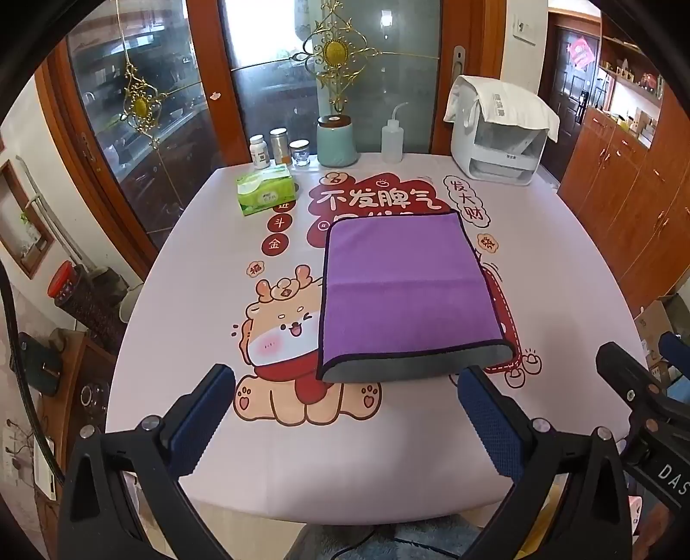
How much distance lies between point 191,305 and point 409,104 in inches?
31.46

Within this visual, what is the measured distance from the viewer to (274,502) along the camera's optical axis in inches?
10.05

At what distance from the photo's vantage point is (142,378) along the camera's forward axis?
356 mm

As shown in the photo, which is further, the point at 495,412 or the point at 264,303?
the point at 264,303

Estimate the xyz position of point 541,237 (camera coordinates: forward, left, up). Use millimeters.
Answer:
(508, -485, 133)

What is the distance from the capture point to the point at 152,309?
44.1 cm

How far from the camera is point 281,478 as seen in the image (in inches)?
10.87

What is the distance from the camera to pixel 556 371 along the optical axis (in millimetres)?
326

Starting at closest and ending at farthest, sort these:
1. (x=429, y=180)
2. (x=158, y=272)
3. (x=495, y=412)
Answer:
(x=495, y=412)
(x=158, y=272)
(x=429, y=180)

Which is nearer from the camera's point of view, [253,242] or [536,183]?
[253,242]

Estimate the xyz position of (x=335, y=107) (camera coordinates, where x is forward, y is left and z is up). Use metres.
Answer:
(0.654, 0.022, 0.552)

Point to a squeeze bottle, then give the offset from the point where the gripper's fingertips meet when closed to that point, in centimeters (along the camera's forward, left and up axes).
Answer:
[393,138], offset (51.0, -13.9, 46.3)

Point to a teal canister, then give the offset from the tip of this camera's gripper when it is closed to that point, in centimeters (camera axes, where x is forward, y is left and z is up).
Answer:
[336, 138], offset (48.6, 1.7, 44.1)

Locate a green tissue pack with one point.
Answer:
[265,190]

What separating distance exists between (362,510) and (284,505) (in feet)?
0.327

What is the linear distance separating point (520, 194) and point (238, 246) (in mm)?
767

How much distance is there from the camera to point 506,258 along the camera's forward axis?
1.549ft

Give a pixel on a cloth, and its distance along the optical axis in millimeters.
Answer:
[497, 105], 439 millimeters

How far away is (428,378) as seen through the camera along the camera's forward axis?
0.349 m

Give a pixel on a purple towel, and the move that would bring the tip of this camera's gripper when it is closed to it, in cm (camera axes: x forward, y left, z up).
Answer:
(405, 283), offset (31.0, -10.6, 4.9)

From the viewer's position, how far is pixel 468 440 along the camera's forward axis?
29.1 cm

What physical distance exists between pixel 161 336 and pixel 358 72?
0.815 m

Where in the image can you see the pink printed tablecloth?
[207,302]
